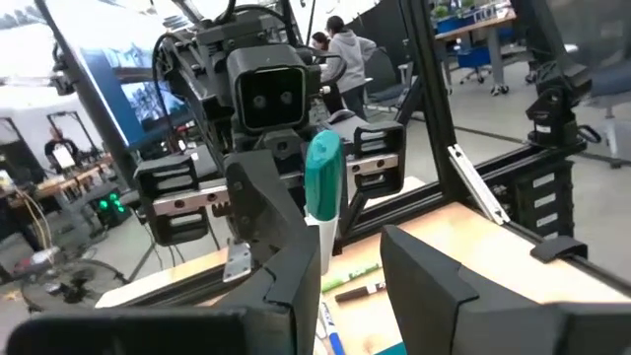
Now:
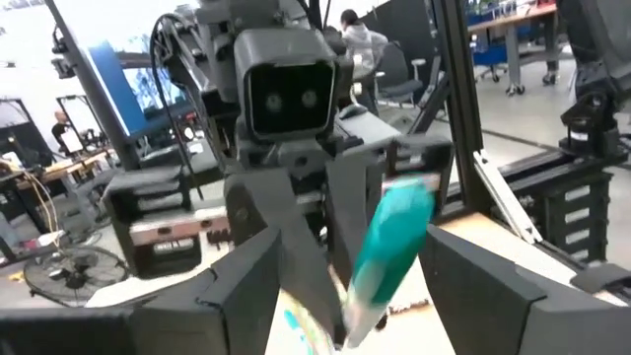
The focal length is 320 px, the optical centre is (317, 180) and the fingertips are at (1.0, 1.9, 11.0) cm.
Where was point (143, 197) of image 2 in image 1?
[161, 179]
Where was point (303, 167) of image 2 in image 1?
[284, 150]
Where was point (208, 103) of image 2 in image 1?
[208, 109]
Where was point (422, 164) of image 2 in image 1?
[383, 146]
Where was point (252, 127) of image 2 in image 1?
[244, 122]
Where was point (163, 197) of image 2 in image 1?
[176, 178]
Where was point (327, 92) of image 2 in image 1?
[300, 91]
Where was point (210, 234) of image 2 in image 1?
[214, 207]
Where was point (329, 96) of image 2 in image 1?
[302, 94]
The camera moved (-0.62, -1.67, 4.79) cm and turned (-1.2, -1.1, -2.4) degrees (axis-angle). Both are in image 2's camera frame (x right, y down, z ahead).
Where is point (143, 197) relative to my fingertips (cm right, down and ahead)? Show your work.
Same point in image 1: (161, 179)
Lens distortion: small
With the camera's turn undone = (161, 179) rotated by (1.2, 1.1, 2.4) degrees = (169, 166)
Disparity in y = 166 - 197 = -31 px
Pixels from centre = 166 - 180 = -14 px
Depth = (focal length × move down - pixels from centre × move ahead) / disparity = (320 × (-1.67) - (-14) × 4.79) / (-31) = (-534.4 - (-67.06)) / (-31) = -467.34 / (-31) = 15.1 cm
Right of the camera = (x - centre x) × depth / focal length = (143 - 317) × 15.1 / 320 = -8.2 cm
Down from the camera = (y - centre y) × depth / focal length = (197 - 180) × 15.1 / 320 = 0.8 cm
From the fingertips = (right, down, depth) - fingertips = (-8.2, 0.8, 15.1) - (1.0, 1.9, 11.0) = (-9.2, -1.1, 4.1) cm
Between the fingers? no
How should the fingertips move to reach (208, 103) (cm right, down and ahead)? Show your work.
Same point in image 1: (208, 109)
Lens distortion: small
With the camera's turn undone = (208, 109) rotated by (1.2, 1.1, 2.4) degrees = (217, 98)
Disparity in x = 217 - 208 = 9 px, too small to triangulate
Estimated depth ≈ 25.3 cm
Right of the camera = (x - centre x) × depth / focal length = (208 - 317) × 25.3 / 320 = -8.6 cm
Down from the camera = (y - centre y) × depth / focal length = (103 - 180) × 25.3 / 320 = -6.1 cm
From the fingertips = (right, down, depth) - fingertips = (-8.6, -6.1, 25.3) - (1.0, 1.9, 11.0) = (-9.6, -8.0, 14.3) cm
Between the fingers? no
